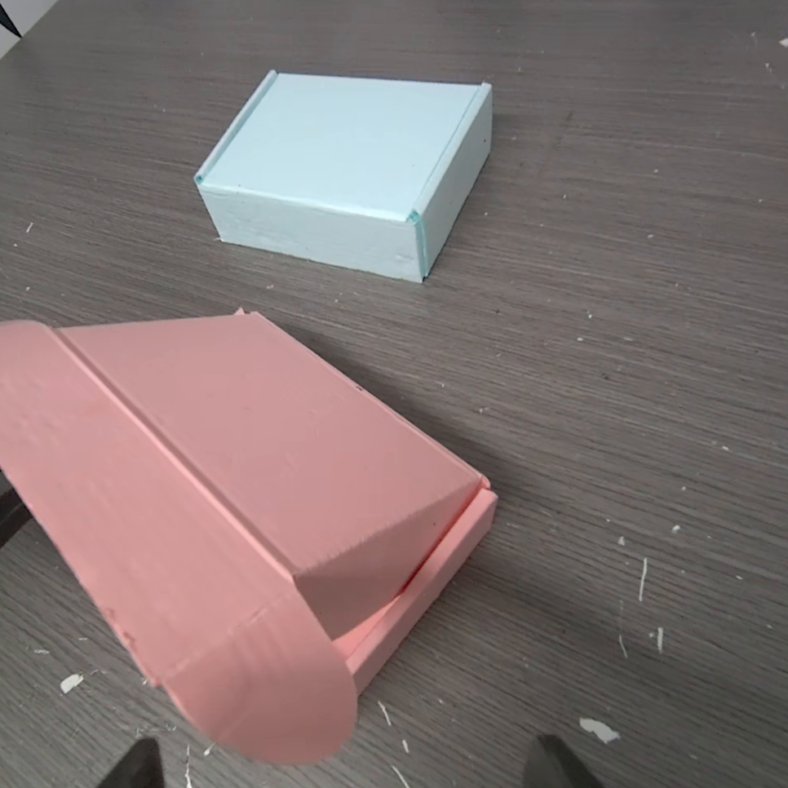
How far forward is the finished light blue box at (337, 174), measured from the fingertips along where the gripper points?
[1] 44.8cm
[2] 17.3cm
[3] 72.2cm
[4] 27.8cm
[4]
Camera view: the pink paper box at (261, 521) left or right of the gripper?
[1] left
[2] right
[1]
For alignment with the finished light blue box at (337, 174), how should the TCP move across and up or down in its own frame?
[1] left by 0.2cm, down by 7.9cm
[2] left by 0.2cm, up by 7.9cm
[2]
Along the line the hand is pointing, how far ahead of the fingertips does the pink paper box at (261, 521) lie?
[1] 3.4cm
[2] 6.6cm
[2]
